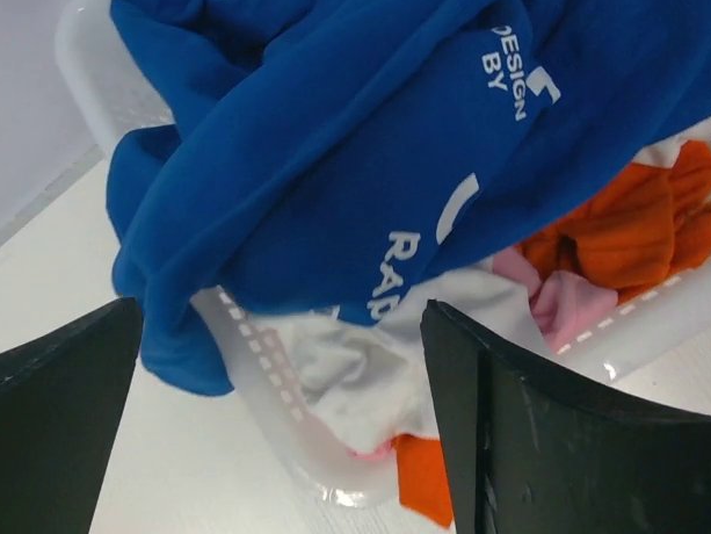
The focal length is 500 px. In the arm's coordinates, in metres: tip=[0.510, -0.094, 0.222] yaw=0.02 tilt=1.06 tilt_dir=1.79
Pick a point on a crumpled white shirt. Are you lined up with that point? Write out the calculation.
Crumpled white shirt: at (353, 372)
Spot straight below the gripper: (308, 315)
Offset right in the image ~ 0.005 m
Offset up in the image ~ -0.024 m
Image right, in the arm's axes = (cos(yaw), sin(yaw)) = (cos(0.02), sin(0.02)) = (1.000, 0.020)
Image up, in the arm's axes = (-sin(yaw), cos(yaw)) = (-0.020, 1.000)
Move = offset right * image right + offset up * image up = 0.005 * (1.000, 0.020) + (-0.024) * (-0.020, 1.000) = (0.005, -0.024) m
Target = tip + move = (0.510, -0.094) + (0.005, -0.024) = (0.515, -0.118) m
Length of the move = sqrt(0.005**2 + (-0.024)**2) = 0.025 m
Lined up (within 0.02 m)? 0.025 >= 0.02, so no
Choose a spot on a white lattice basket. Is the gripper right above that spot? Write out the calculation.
White lattice basket: at (271, 372)
Spot straight below the gripper: (308, 315)
Offset right in the image ~ -0.042 m
Offset up in the image ~ -0.026 m
Image right, in the arm's axes = (cos(yaw), sin(yaw)) = (cos(0.02), sin(0.02)) = (1.000, 0.020)
Image up, in the arm's axes = (-sin(yaw), cos(yaw)) = (-0.020, 1.000)
Move = offset right * image right + offset up * image up = -0.042 * (1.000, 0.020) + (-0.026) * (-0.020, 1.000) = (-0.041, -0.027) m
Target = tip + move = (0.510, -0.094) + (-0.041, -0.027) = (0.469, -0.121) m
Length of the move = sqrt((-0.041)**2 + (-0.027)**2) = 0.049 m
Lined up (within 0.02 m)? 0.049 >= 0.02, so no
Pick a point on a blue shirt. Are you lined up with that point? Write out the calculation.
Blue shirt: at (329, 128)
Spot straight below the gripper: (308, 315)
Offset right in the image ~ 0.015 m
Offset up in the image ~ 0.060 m
Image right, in the arm's axes = (cos(yaw), sin(yaw)) = (cos(0.02), sin(0.02)) = (1.000, 0.020)
Image up, in the arm's axes = (-sin(yaw), cos(yaw)) = (-0.020, 1.000)
Move = offset right * image right + offset up * image up = 0.015 * (1.000, 0.020) + 0.060 * (-0.020, 1.000) = (0.014, 0.060) m
Target = tip + move = (0.510, -0.094) + (0.014, 0.060) = (0.524, -0.034) m
Length of the move = sqrt(0.014**2 + 0.060**2) = 0.062 m
Lined up (within 0.02 m)? 0.062 >= 0.02, so no
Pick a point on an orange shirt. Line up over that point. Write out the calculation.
Orange shirt: at (643, 222)
Spot straight below the gripper: (308, 315)
Offset right in the image ~ 0.128 m
Offset up in the image ~ 0.039 m
Image right, in the arm's axes = (cos(yaw), sin(yaw)) = (cos(0.02), sin(0.02)) = (1.000, 0.020)
Image up, in the arm's axes = (-sin(yaw), cos(yaw)) = (-0.020, 1.000)
Move = offset right * image right + offset up * image up = 0.128 * (1.000, 0.020) + 0.039 * (-0.020, 1.000) = (0.127, 0.042) m
Target = tip + move = (0.510, -0.094) + (0.127, 0.042) = (0.637, -0.052) m
Length of the move = sqrt(0.127**2 + 0.042**2) = 0.134 m
Already lined up (within 0.02 m)? 0.134 >= 0.02, so no
